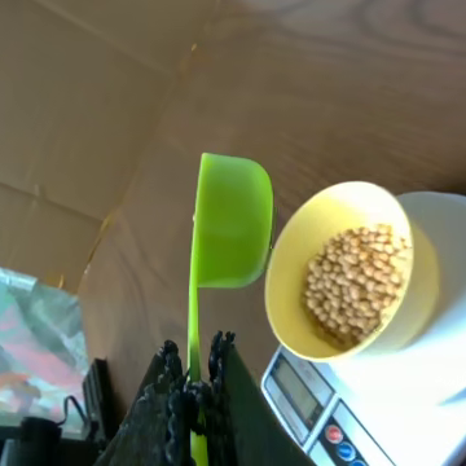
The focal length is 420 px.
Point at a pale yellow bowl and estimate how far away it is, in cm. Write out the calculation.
Location: (354, 205)
Edge pixels: (266, 282), (435, 257)
Apparent size = √((435 − 266)² + (282 − 257)²) = 171 px
Real size ≈ 11.4 cm
Distance from the camera = focal length × real size / apparent size = 420 × 11.4 / 171 = 28.0 cm
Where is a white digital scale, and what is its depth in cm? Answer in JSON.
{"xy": [400, 408], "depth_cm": 25.9}
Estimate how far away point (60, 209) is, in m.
0.986
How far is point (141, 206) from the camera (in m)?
0.859
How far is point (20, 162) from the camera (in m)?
0.920
